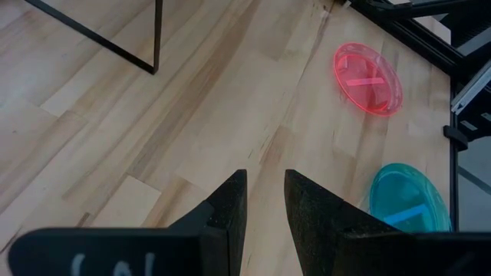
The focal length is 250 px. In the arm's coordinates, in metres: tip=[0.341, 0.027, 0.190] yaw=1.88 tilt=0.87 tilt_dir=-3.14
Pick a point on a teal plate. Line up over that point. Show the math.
Teal plate: pixel (406, 202)
Spot straight below the gripper: (197, 234)
Offset right in the picture ≈ 0.331 m
Offset up in the picture ≈ 0.058 m
Picture right, in the arm's axes = (cos(yaw), sin(yaw)) = (cos(1.88), sin(1.88)) = (-0.304, 0.953)
Picture up, in the arm's axes = (-sin(yaw), cos(yaw)) = (-0.953, -0.304)
Move = offset right × picture right + offset up × picture up = 0.331 × (-0.304, 0.953) + 0.058 × (-0.953, -0.304) = (-0.156, 0.298) m
New position = tip + move = (0.341, 0.027) + (-0.156, 0.298) = (0.185, 0.325) m
Length of the move = √((-0.156)² + 0.298²) = 0.336 m
Already lined up (within 0.02 m)? 0.336 ≥ 0.02, so no
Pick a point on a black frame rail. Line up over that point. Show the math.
Black frame rail: pixel (150, 68)
Spot straight below the gripper: (197, 234)
Offset right in the picture ≈ -0.082 m
Offset up in the picture ≈ 0.204 m
Picture right, in the arm's axes = (cos(yaw), sin(yaw)) = (cos(1.88), sin(1.88)) = (-0.304, 0.953)
Picture up, in the arm's axes = (-sin(yaw), cos(yaw)) = (-0.953, -0.304)
Move = offset right × picture right + offset up × picture up = -0.082 × (-0.304, 0.953) + 0.204 × (-0.953, -0.304) = (-0.169, -0.140) m
New position = tip + move = (0.341, 0.027) + (-0.169, -0.140) = (0.172, -0.113) m
Length of the move = √((-0.169)² + (-0.140)²) = 0.219 m
Already lined up (within 0.02 m)? 0.219 ≥ 0.02, so no
